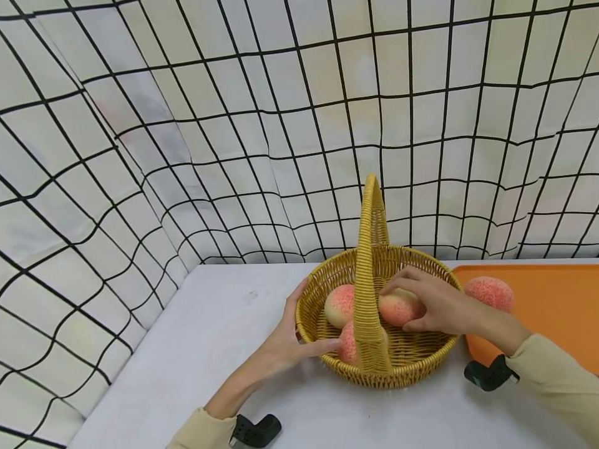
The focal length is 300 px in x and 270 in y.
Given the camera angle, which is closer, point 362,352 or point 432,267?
point 362,352

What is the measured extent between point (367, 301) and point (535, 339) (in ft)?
0.64

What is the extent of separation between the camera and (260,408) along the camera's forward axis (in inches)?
16.94

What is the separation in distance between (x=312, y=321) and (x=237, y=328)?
0.465 ft

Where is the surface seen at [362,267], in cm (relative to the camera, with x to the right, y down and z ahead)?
(5.8, 4.4, 27.3)

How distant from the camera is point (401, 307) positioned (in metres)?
0.43

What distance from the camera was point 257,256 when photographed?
738mm

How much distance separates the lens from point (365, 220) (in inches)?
11.37

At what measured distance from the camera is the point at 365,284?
0.893 feet

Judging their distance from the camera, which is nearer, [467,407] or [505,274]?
[467,407]

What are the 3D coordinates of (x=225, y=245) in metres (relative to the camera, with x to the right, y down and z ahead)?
(-0.161, 0.052, 0.720)

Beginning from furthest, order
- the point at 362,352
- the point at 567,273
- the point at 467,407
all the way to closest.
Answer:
the point at 567,273, the point at 467,407, the point at 362,352

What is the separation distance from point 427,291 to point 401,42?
36.9cm

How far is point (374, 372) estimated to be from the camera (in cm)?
34.4

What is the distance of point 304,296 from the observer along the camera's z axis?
0.49 meters

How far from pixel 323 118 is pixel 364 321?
1.143ft

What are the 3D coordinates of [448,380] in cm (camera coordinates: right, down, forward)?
(20.7, 24.4, 39.8)

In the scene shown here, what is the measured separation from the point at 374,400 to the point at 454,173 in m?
0.41

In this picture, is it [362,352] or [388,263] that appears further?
[388,263]

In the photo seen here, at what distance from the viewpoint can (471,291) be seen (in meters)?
0.43

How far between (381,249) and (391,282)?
0.11 m

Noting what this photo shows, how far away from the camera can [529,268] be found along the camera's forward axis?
51.2cm

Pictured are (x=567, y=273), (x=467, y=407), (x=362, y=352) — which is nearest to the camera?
(x=362, y=352)
